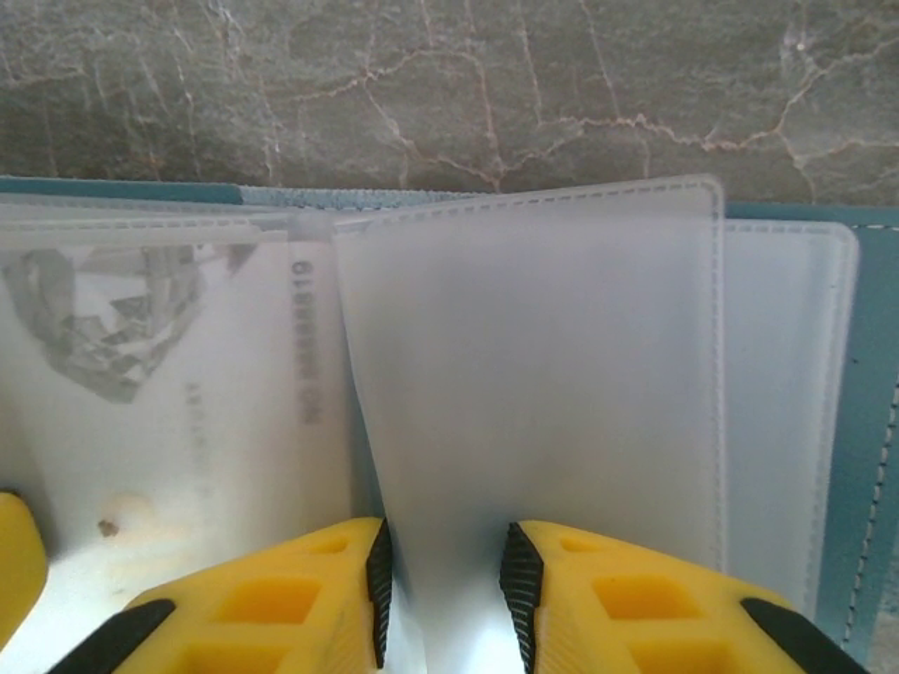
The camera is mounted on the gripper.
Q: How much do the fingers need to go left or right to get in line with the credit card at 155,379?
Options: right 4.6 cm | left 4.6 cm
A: left 4.6 cm
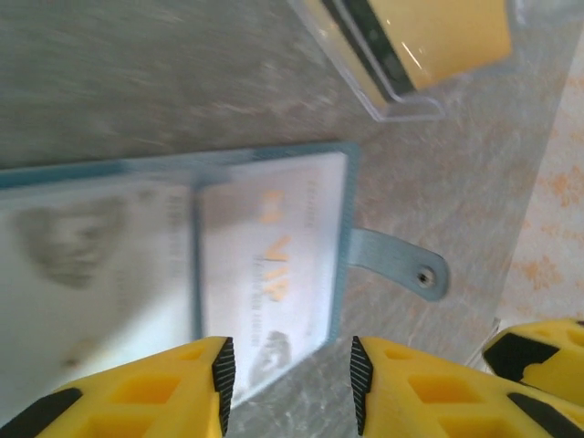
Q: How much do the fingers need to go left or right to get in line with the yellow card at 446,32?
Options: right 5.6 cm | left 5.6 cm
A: right 5.6 cm
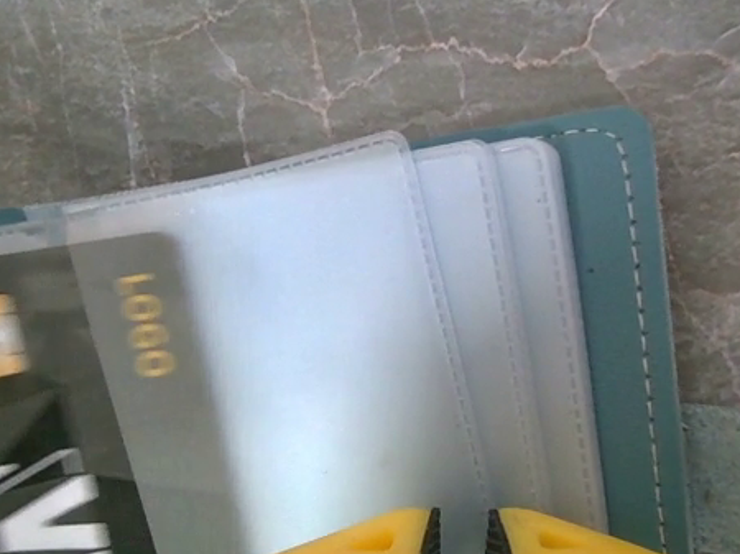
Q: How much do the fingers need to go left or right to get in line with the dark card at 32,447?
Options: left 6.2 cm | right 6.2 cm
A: left 6.2 cm
